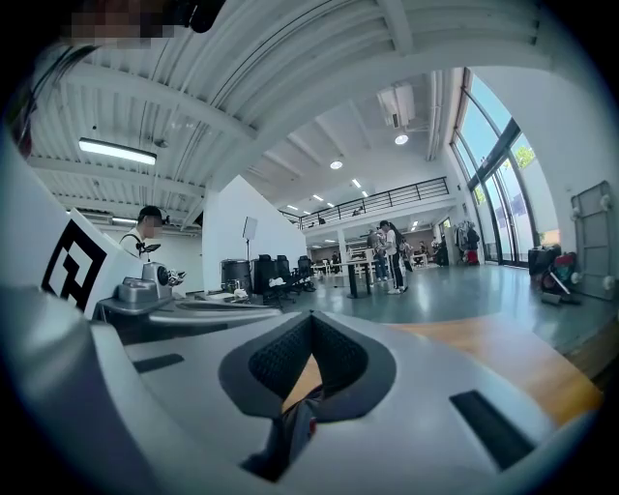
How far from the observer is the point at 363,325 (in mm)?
77

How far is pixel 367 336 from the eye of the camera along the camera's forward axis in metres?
0.065

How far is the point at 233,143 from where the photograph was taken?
1669mm

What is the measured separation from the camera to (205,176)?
2235 millimetres

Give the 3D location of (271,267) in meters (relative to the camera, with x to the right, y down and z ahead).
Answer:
(-0.982, 0.600, 3.355)

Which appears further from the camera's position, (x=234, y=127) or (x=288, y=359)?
(x=234, y=127)

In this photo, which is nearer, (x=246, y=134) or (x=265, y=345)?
(x=265, y=345)

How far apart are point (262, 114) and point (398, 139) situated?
187.41 inches

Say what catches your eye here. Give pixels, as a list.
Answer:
- tabletop [502, 353]

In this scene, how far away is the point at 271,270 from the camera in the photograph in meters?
3.315

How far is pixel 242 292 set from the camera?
4.754 feet

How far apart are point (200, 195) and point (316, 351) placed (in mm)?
3492

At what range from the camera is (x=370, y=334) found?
67 millimetres

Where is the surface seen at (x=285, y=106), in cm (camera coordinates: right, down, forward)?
(-28.9, -145.4, 122.0)

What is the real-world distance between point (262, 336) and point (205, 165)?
2.927 metres

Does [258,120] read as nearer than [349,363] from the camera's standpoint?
No

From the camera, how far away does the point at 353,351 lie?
6.4 cm

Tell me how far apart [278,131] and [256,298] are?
1.870 meters
